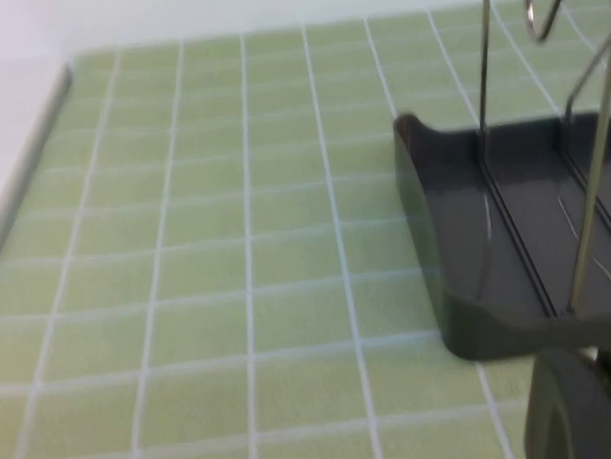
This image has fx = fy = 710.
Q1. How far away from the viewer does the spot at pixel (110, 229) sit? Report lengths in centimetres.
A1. roughly 40.9 centimetres

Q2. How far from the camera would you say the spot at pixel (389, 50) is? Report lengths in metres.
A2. roughly 0.540 metres

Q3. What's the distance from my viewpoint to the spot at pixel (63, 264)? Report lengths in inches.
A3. roughly 15.4 inches

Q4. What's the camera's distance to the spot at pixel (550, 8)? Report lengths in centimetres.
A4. roughly 54.8 centimetres

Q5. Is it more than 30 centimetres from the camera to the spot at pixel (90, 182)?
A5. yes

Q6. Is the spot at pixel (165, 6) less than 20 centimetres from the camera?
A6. no

